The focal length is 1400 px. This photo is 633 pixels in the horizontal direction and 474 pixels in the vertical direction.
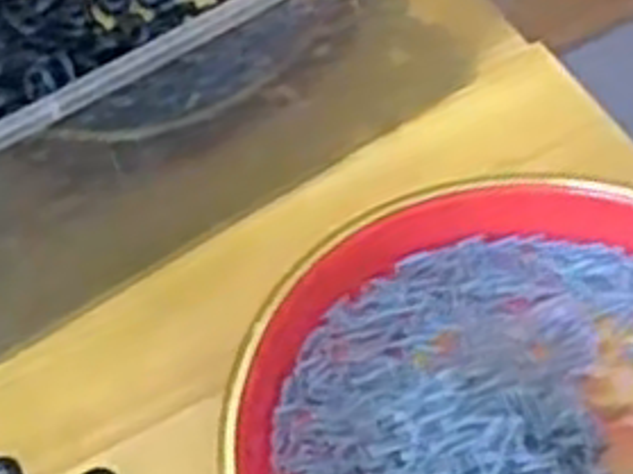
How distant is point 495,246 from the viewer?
1.724 ft

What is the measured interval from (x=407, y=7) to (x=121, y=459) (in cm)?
23.0

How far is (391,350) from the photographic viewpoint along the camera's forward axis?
0.497 m

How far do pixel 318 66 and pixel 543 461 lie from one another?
0.627 ft

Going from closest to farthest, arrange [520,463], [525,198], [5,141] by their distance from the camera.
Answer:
[5,141] → [520,463] → [525,198]

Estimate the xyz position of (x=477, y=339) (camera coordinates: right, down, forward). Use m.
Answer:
(0.057, 0.036, 0.505)

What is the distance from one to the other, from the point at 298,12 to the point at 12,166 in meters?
0.151

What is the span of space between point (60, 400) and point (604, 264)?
8.03 inches

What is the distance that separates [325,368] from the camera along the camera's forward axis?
1.607 ft

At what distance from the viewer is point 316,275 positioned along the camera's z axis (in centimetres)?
50.9

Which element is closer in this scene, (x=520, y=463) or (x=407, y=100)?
(x=520, y=463)

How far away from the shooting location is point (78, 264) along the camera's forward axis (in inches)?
20.06

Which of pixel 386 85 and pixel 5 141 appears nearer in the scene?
pixel 5 141

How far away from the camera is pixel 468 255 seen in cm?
52.2

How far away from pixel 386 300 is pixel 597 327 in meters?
0.076

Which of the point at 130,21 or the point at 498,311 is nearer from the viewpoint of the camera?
the point at 498,311

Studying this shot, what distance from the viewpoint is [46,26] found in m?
0.563

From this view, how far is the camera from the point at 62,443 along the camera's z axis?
48.2 cm

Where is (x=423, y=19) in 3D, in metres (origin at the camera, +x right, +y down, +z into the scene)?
(0.044, -0.090, 0.586)

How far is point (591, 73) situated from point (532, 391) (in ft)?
2.468

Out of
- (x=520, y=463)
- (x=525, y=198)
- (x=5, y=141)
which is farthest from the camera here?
(x=525, y=198)

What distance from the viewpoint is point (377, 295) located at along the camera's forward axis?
0.511 metres

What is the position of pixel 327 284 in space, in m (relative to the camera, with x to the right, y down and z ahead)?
(0.004, 0.017, 0.509)
